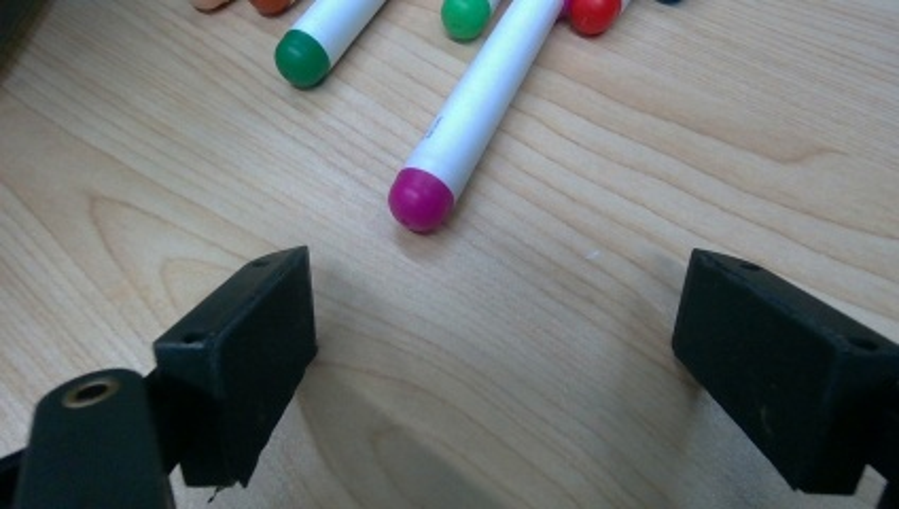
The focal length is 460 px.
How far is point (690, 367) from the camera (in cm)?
9.5
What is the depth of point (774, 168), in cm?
12.4
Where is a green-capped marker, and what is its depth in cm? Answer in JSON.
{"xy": [321, 39], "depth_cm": 13.1}
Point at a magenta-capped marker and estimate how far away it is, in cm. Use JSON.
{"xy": [467, 117], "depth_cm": 11.6}
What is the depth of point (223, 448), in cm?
6.2
